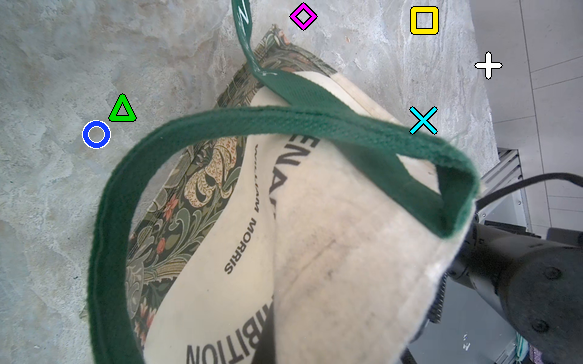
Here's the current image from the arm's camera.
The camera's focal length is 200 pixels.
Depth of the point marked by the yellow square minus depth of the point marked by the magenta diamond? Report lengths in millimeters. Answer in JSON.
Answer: {"answer_mm": 87}
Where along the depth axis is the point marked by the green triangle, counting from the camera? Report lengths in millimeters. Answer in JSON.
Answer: {"answer_mm": 256}
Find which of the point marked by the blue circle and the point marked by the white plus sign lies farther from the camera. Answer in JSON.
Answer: {"answer": "point marked by the white plus sign"}
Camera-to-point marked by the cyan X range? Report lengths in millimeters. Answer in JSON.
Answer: {"answer_mm": 441}
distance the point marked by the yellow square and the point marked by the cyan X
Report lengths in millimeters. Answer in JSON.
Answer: {"answer_mm": 186}
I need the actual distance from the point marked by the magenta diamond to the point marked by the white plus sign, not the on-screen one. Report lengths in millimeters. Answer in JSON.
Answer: {"answer_mm": 574}
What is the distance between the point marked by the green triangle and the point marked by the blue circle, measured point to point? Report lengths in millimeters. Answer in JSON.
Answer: {"answer_mm": 43}
